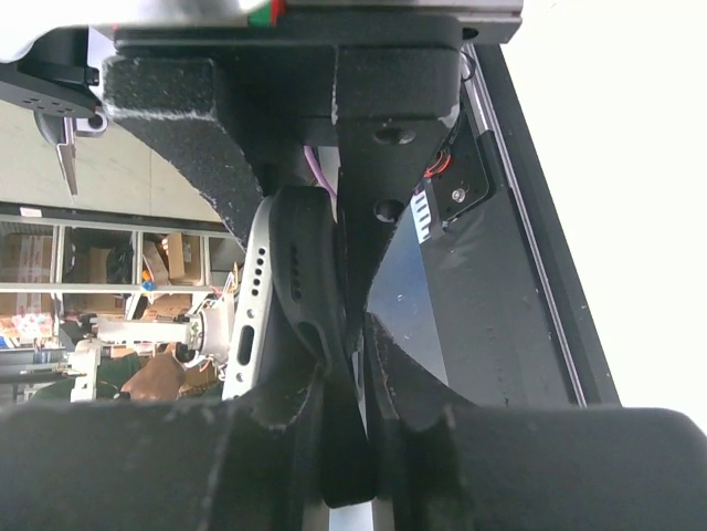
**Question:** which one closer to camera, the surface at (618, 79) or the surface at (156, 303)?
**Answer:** the surface at (618, 79)

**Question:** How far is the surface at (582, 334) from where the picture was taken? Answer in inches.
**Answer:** 13.1 inches

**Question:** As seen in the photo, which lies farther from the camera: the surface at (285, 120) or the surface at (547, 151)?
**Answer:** the surface at (547, 151)

